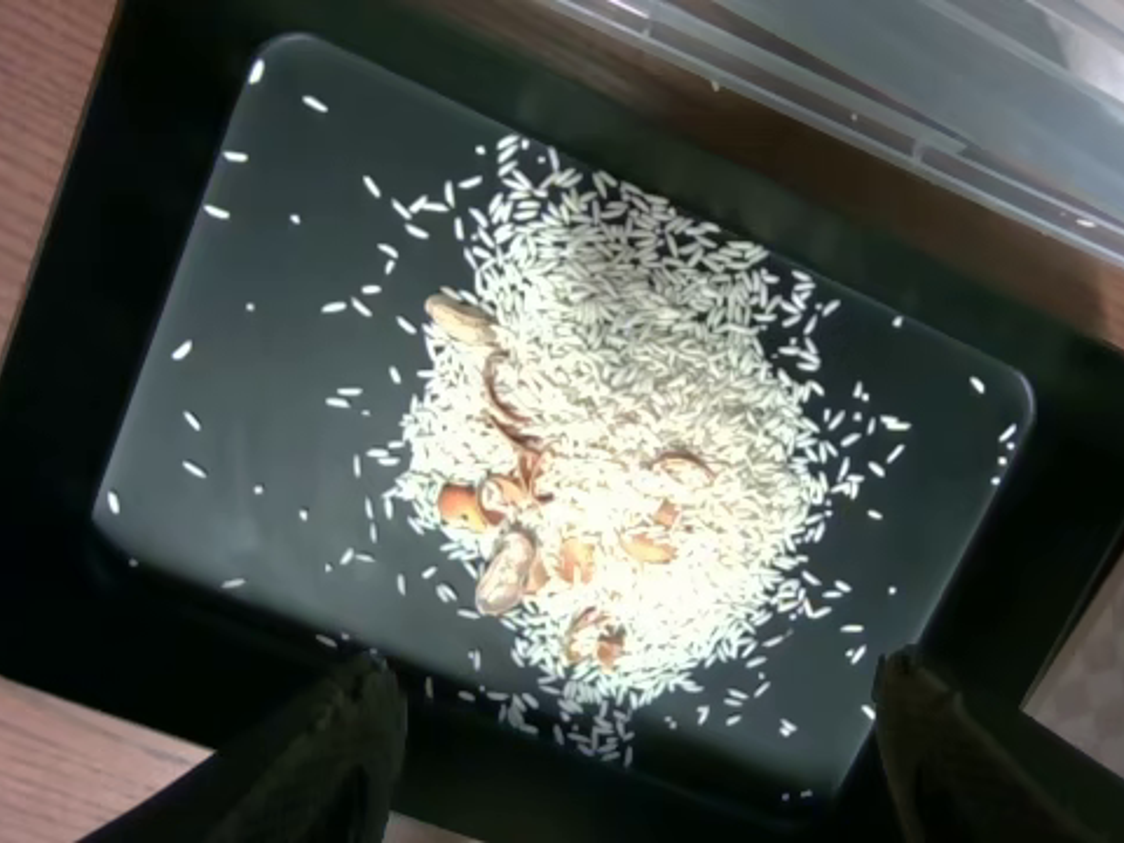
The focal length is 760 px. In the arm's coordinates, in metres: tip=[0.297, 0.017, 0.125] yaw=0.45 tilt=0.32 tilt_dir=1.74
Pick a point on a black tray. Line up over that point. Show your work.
Black tray: pixel (139, 647)
Where the gripper would land: (587, 474)
Offset right in the image ≈ -0.125 m
Offset up in the image ≈ -0.046 m
Image right, in the arm's axes = (cos(yaw), sin(yaw)) = (cos(0.45), sin(0.45)) = (0.900, 0.435)
Image up, in the arm's axes = (-sin(yaw), cos(yaw)) = (-0.435, 0.900)
Move = offset right · image right + offset up · image up = -0.125 · (0.900, 0.435) + (-0.046) · (-0.435, 0.900) = (-0.092, -0.096) m
Goal = tip + move = (0.297, 0.017) + (-0.092, -0.096) = (0.205, -0.079) m
Length of the move = √((-0.092)² + (-0.096)²) = 0.133 m
Lined up already (within 0.02 m)? 0.133 ≥ 0.02, so no
